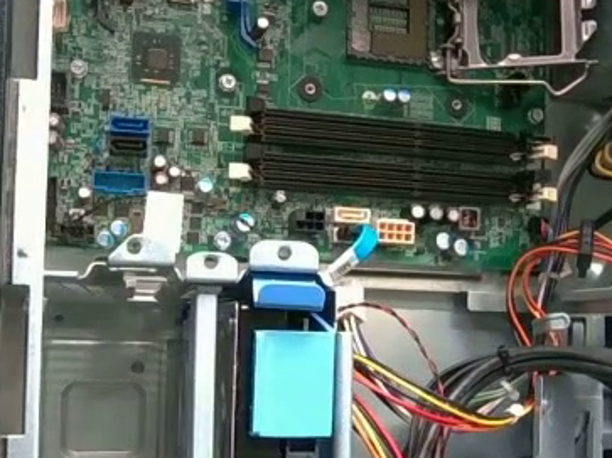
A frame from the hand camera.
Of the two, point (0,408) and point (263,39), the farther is point (263,39).
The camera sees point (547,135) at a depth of 359 mm.
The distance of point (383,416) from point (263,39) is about 185 mm.
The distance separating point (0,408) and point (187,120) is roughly 193 mm.
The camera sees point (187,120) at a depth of 305 mm.
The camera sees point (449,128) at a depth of 332 mm.
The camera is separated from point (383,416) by 307 mm.
